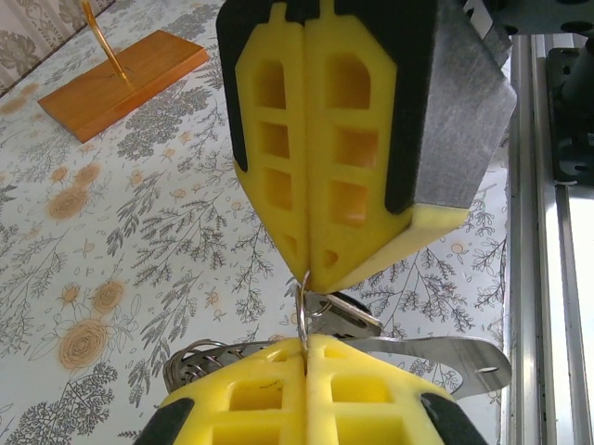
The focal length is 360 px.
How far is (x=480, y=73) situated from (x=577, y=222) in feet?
0.98

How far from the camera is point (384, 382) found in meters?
0.07

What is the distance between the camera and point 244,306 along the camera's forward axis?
0.29 m

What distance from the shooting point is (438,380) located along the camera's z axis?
0.781ft

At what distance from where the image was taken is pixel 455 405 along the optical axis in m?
0.06

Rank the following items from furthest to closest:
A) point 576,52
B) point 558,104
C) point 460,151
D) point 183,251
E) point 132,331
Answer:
point 576,52, point 558,104, point 183,251, point 132,331, point 460,151

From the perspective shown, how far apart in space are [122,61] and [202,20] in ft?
0.52

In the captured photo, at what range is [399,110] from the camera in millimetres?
59

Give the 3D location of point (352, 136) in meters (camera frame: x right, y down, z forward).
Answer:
(0.010, -0.017, 0.072)

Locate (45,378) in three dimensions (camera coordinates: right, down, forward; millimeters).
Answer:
(-198, 121, 279)

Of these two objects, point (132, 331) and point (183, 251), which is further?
point (183, 251)

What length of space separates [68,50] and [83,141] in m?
0.28

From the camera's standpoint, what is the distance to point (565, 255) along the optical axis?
0.28 metres

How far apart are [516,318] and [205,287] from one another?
0.24 metres

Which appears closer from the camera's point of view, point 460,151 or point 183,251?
point 460,151

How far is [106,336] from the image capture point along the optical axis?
11.50 inches

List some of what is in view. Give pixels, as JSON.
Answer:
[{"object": "keyring", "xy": [302, 311]}]

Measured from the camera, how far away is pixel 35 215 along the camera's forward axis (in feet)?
1.27
